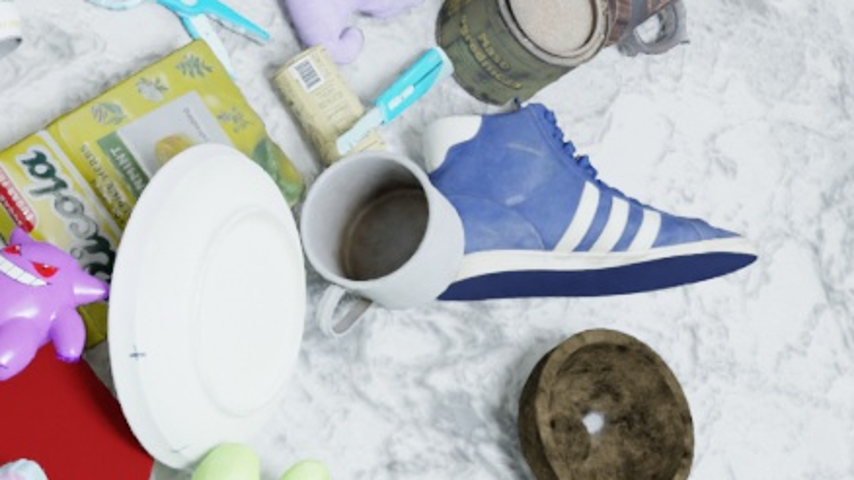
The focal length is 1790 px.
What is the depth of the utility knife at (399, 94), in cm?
112.3
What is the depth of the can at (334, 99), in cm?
111.8
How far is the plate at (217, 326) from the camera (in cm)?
99.1
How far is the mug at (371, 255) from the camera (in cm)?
107.1
